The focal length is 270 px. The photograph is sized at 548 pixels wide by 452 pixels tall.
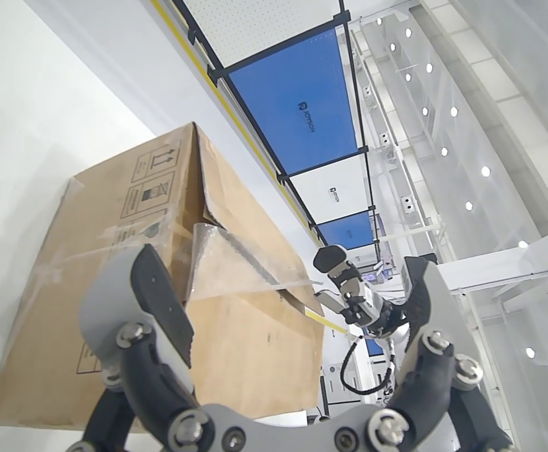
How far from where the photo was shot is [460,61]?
210.14 inches

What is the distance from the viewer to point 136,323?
7.5cm

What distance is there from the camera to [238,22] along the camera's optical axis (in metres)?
2.02

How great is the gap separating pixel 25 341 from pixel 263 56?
2.50 metres

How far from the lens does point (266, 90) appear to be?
2.47 m

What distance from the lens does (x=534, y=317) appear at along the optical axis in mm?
4347

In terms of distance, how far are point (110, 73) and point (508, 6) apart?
246.95 inches

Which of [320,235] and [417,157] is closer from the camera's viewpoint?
[320,235]

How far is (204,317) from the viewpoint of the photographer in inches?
6.83

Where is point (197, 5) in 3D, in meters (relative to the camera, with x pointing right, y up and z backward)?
(-0.523, 1.498, -1.922)

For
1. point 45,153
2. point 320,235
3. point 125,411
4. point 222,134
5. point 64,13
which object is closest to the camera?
point 125,411

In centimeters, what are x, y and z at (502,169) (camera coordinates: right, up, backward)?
(424.5, 108.5, -470.9)

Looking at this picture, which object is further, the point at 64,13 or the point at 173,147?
the point at 64,13

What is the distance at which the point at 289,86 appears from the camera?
2450mm

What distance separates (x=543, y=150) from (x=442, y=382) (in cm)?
616.2

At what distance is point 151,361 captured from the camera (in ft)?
0.22

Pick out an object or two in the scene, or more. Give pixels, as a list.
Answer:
- raised tape (245, 264)

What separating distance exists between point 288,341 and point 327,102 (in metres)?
2.68
